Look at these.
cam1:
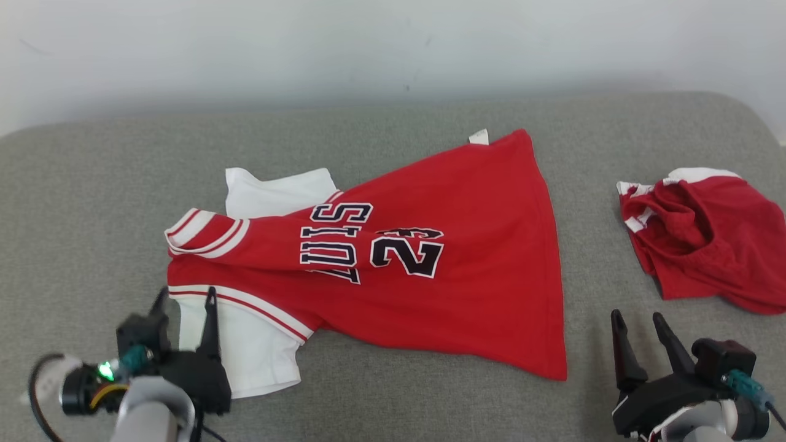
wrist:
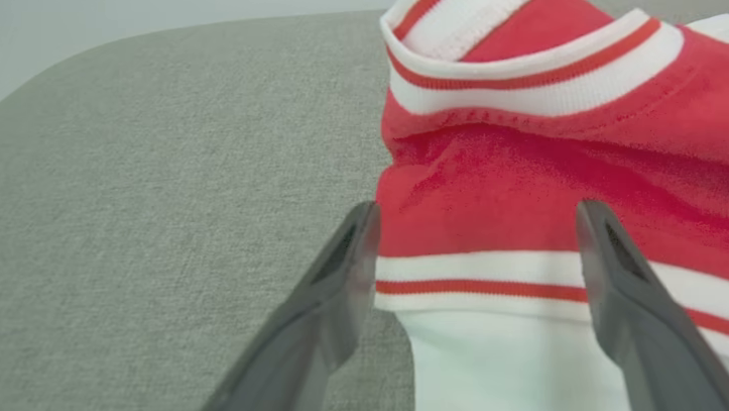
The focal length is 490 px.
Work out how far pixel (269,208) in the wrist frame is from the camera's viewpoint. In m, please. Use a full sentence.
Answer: As far as I can tell, pixel (269,208) in the wrist frame is 0.185 meters from the camera.
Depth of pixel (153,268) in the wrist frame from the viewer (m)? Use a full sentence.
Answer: The z-distance from the camera to pixel (153,268) in the wrist frame is 0.178 meters.
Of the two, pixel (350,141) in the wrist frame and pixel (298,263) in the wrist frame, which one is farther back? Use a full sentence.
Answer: Of pixel (350,141) in the wrist frame and pixel (298,263) in the wrist frame, the one farther from the camera is pixel (350,141) in the wrist frame.
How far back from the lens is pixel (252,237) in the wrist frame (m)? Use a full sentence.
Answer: Along the camera's viewing axis, pixel (252,237) in the wrist frame is 0.177 meters out.
